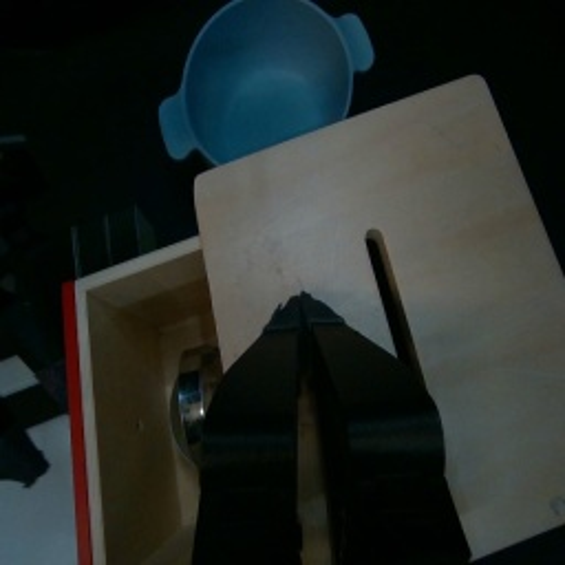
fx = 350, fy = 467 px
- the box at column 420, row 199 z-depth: 132 mm
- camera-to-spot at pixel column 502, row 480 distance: 114 mm
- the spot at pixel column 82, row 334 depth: 139 mm
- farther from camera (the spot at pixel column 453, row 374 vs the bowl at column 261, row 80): the bowl at column 261, row 80
